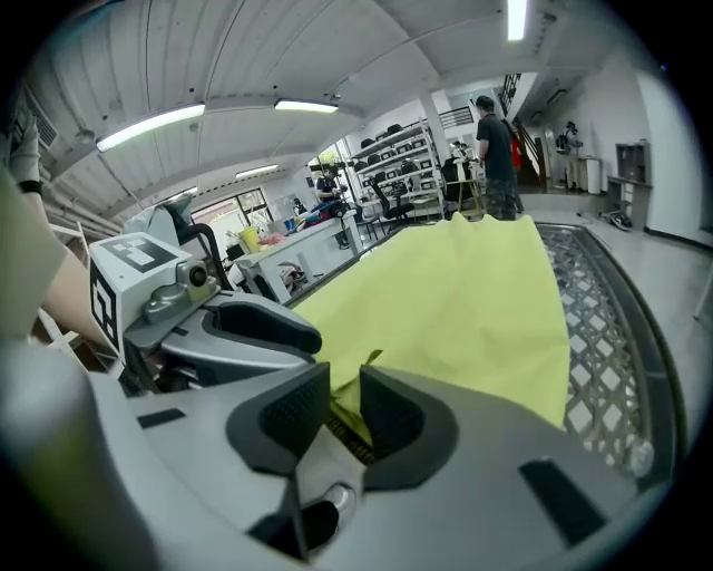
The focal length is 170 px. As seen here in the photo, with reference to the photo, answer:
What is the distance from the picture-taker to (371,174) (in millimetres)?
3585

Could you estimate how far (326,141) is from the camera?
3720mm

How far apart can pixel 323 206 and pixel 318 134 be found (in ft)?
13.86

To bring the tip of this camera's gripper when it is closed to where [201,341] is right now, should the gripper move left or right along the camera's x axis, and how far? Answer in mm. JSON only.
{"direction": "left", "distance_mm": 92}

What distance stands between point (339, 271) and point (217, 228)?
5.74 metres

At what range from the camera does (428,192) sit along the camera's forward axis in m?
2.79

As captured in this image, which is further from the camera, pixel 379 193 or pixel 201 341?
pixel 379 193

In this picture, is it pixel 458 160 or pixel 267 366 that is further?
pixel 458 160

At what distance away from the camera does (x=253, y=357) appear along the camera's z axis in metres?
0.09

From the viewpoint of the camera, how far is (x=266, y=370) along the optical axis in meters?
0.09

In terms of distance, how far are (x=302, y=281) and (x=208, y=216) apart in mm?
4407

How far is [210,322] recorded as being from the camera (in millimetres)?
104

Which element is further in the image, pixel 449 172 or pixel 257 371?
pixel 449 172

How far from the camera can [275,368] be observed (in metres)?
0.09

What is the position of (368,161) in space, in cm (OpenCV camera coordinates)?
(44.8, -274.0, 321.5)

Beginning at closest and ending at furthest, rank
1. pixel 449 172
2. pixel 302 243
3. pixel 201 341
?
pixel 201 341
pixel 302 243
pixel 449 172

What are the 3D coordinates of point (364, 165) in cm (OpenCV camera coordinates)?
(38.6, -272.7, 336.0)

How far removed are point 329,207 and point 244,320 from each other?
764 millimetres

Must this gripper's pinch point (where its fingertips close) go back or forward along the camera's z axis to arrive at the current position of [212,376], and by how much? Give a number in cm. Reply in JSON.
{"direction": "back", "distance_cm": 2.1}

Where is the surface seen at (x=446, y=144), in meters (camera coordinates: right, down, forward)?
(1.879, -2.689, 2.382)

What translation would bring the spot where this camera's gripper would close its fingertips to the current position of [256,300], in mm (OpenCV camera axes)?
(-83, -38, 47)

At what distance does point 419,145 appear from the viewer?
2439 mm

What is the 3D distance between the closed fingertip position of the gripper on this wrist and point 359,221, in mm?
3095

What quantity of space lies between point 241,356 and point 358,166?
4.36 m

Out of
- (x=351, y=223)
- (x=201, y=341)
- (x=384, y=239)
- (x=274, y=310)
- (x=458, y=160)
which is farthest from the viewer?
(x=458, y=160)

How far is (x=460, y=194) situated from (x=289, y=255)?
2.38 m

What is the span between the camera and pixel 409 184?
3.31m
